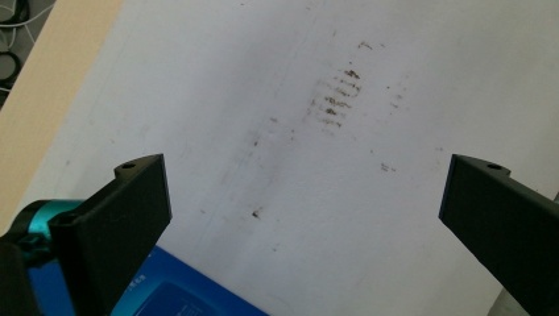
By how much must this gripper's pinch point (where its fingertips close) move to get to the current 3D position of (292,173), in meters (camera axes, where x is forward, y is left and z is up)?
(0.190, -0.003, -0.008)

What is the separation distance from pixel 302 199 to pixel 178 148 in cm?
14.6

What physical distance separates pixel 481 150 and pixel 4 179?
21.48 inches

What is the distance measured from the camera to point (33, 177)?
327mm

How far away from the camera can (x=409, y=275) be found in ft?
0.96

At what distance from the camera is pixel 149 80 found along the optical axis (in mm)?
317

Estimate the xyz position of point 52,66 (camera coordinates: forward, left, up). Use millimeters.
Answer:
(335, 269, 108)

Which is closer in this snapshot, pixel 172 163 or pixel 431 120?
pixel 431 120

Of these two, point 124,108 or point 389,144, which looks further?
point 124,108

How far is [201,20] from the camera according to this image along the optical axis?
31.3 centimetres

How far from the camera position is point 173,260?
302 mm

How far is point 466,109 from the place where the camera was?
0.29m

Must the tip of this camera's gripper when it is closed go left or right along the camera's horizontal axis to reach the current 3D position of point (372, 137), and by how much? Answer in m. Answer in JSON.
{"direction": "right", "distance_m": 0.087}

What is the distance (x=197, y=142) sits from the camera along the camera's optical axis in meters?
0.31

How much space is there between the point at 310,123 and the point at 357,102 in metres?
0.05

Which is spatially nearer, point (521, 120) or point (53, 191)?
point (521, 120)

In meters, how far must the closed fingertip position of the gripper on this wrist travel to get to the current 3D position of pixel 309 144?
0.19

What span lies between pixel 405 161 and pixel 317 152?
0.299 ft

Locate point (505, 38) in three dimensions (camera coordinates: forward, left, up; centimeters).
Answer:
(29.1, -23.2, 12.2)

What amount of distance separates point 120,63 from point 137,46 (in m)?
0.03

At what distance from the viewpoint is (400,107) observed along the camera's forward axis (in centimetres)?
29.6

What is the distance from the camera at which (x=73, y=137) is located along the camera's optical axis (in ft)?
1.06

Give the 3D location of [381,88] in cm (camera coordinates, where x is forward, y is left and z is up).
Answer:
(29.7, -10.6, 7.2)

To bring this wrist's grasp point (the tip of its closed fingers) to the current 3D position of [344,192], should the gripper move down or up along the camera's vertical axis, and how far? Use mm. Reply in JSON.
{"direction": "down", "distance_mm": 29}

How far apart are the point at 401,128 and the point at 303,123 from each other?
10.1 cm
